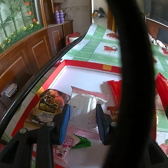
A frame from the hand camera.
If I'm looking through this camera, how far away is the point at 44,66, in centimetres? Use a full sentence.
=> The point at 44,66 lies at roughly 30.6 cm from the camera.
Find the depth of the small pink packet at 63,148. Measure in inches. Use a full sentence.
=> The estimated depth of the small pink packet at 63,148 from the camera is 4.7 in.
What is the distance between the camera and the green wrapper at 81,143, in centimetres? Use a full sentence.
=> Looking through the camera, the green wrapper at 81,143 is about 12.9 cm away.
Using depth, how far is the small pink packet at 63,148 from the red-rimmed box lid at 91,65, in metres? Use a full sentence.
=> The vector from the small pink packet at 63,148 to the red-rimmed box lid at 91,65 has a length of 0.221 m.
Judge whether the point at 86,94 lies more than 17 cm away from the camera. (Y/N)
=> N
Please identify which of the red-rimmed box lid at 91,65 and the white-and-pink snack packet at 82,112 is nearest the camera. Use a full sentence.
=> Comparing how far the red-rimmed box lid at 91,65 and the white-and-pink snack packet at 82,112 are from the camera, the nearer is the white-and-pink snack packet.
